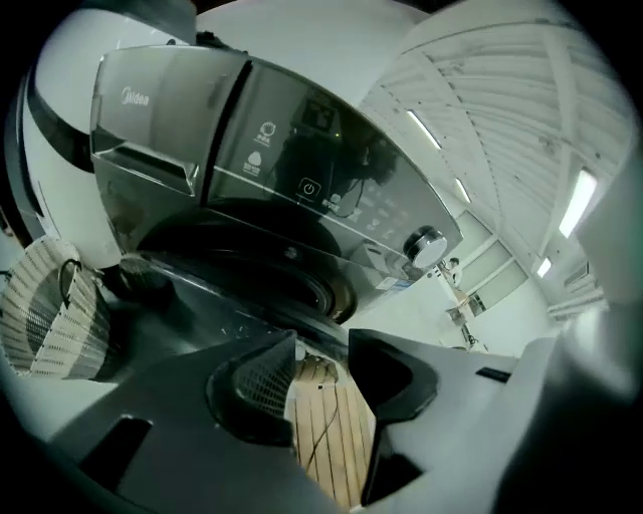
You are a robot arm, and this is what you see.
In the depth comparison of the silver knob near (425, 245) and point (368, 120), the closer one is point (368, 120).
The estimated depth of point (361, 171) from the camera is 12.3 centimetres.
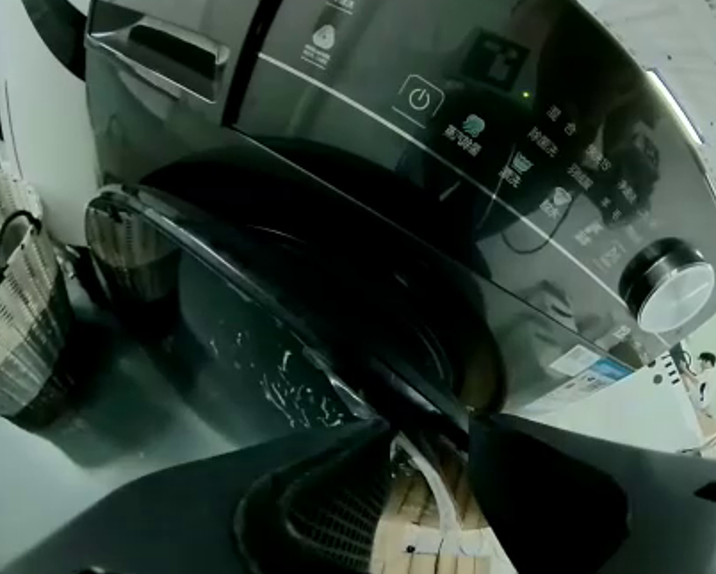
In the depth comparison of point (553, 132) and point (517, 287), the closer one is point (553, 132).
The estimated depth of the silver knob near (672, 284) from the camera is 9.2 centimetres.
